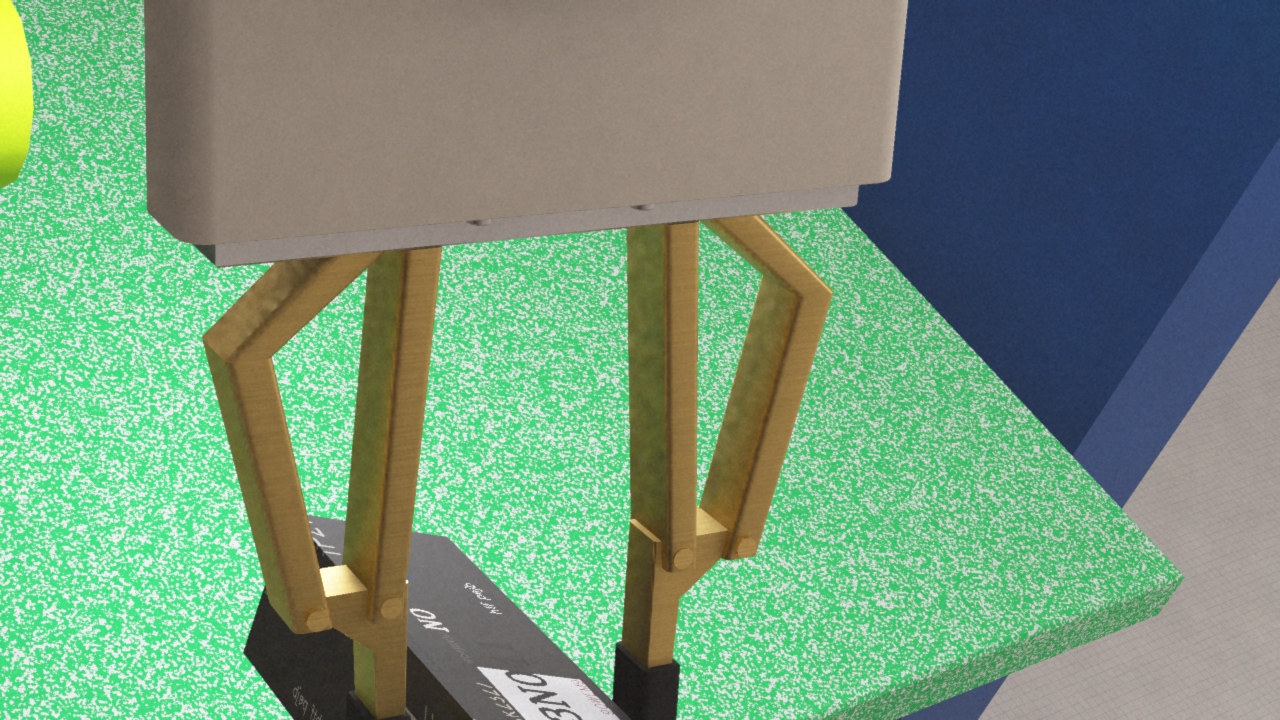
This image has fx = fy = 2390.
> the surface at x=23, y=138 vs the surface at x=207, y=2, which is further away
the surface at x=23, y=138
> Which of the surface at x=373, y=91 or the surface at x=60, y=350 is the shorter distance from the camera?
the surface at x=373, y=91
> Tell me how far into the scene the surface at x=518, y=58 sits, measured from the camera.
~42.9cm
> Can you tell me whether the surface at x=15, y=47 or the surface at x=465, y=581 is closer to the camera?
the surface at x=465, y=581
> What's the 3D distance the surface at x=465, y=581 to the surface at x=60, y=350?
~42.9cm
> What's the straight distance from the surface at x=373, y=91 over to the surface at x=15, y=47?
~41.0cm
